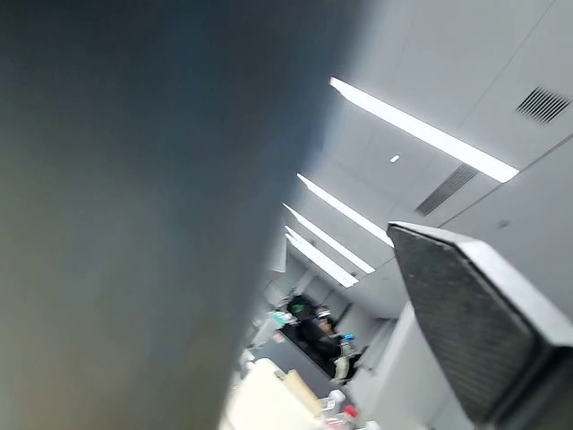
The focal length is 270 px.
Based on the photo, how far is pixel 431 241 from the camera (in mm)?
76

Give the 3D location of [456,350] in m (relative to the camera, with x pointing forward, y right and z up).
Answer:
(0.068, 0.043, -0.031)

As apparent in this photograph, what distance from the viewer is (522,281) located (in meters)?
0.058

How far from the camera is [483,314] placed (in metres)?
0.060

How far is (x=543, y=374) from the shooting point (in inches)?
1.87

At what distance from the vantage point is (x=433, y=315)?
7.6 cm

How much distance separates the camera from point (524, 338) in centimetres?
5.0

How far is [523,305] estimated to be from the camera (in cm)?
5.3

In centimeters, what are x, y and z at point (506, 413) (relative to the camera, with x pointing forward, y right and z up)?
(5.4, 4.5, -3.8)

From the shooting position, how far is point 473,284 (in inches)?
2.43

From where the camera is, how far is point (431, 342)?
77 mm
